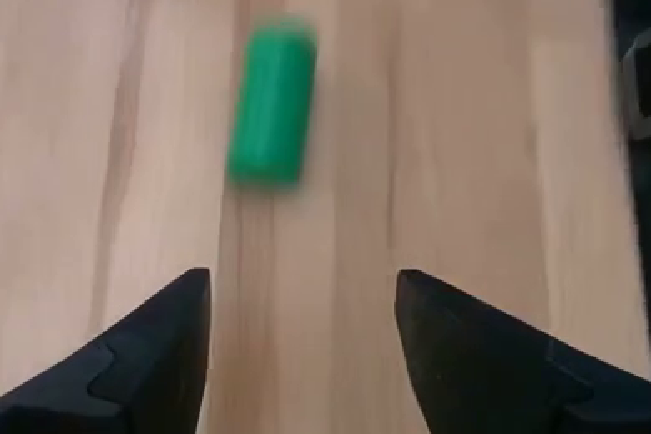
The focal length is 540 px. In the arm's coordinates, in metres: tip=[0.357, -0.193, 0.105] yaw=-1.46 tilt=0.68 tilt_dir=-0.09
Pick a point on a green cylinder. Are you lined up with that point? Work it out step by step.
Green cylinder: pixel (272, 126)
Going straight down, the gripper lands at: (234, 341)
Error right in the picture ≈ 0.011 m
Error up in the picture ≈ 0.079 m
Picture right, in the arm's axes = (cos(yaw), sin(yaw)) = (cos(-1.46), sin(-1.46)) = (0.111, -0.994)
Picture up, in the arm's axes = (-sin(yaw), cos(yaw)) = (0.994, 0.111)
Move = error right · picture right + error up · picture up = 0.011 · (0.111, -0.994) + 0.079 · (0.994, 0.111) = (0.080, -0.002) m
New position = tip + move = (0.357, -0.193) + (0.080, -0.002) = (0.437, -0.195) m
Distance to move = √(0.080² + (-0.002)²) = 0.080 m
Lined up (within 0.02 m)? 0.080 ≥ 0.02, so no
